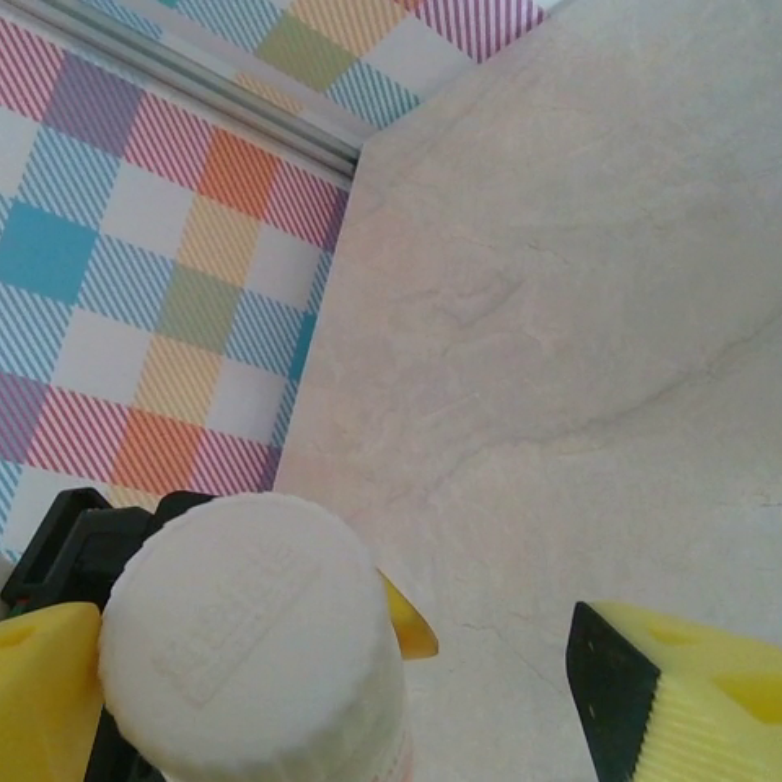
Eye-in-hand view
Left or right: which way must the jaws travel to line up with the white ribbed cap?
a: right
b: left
b

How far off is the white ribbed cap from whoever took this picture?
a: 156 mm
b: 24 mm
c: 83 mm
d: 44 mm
c

